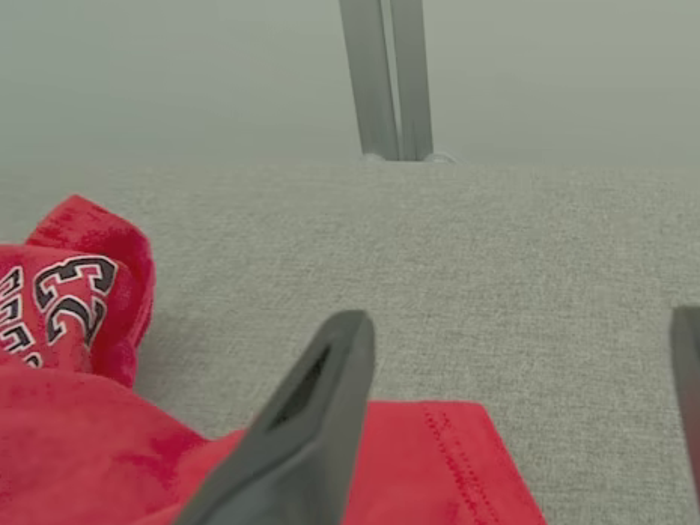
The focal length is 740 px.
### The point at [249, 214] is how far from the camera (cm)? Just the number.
40

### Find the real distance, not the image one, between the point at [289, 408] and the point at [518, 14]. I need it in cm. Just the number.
65

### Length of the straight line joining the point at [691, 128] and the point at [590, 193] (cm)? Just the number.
35

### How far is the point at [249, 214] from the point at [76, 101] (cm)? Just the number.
53

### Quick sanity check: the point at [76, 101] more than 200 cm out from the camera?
no

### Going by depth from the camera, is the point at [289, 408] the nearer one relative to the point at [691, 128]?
yes

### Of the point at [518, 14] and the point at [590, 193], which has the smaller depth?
point at [590, 193]

